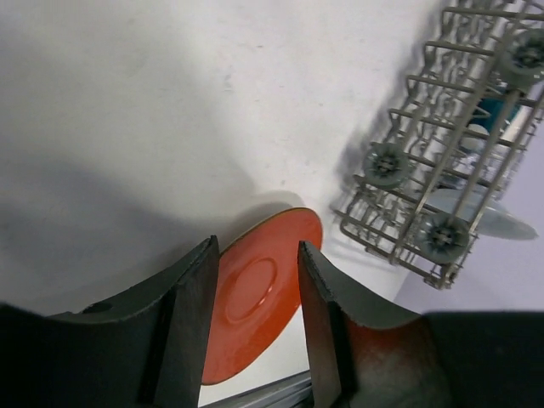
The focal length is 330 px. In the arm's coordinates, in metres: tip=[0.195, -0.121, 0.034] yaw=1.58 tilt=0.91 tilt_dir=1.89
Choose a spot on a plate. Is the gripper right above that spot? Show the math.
Plate: at (257, 297)
Spot straight below the gripper: (214, 220)
Offset right in the image ≈ 0.016 m
Offset up in the image ≈ -0.063 m
Image right, in the arm's axes = (cos(yaw), sin(yaw)) = (cos(1.58), sin(1.58)) = (-0.009, 1.000)
Image up, in the arm's axes = (-sin(yaw), cos(yaw)) = (-1.000, -0.009)
Move = offset right · image right + offset up · image up = 0.016 · (-0.009, 1.000) + (-0.063) · (-1.000, -0.009) = (0.063, 0.017) m
Goal = tip + move = (0.195, -0.121) + (0.063, 0.017) = (0.258, -0.104) m
Length of the move = √(0.063² + 0.017²) = 0.065 m
Lined up (within 0.02 m)? 0.065 ≥ 0.02, so no
